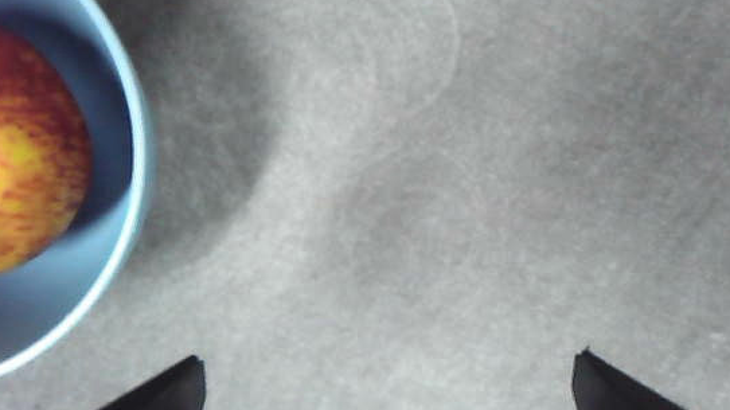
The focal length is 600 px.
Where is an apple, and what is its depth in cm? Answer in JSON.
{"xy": [3, 149], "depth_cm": 14.1}
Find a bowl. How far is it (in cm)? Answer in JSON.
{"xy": [106, 110], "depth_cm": 19.4}
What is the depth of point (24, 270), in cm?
18.9
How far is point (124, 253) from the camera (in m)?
0.155
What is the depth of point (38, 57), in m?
0.163
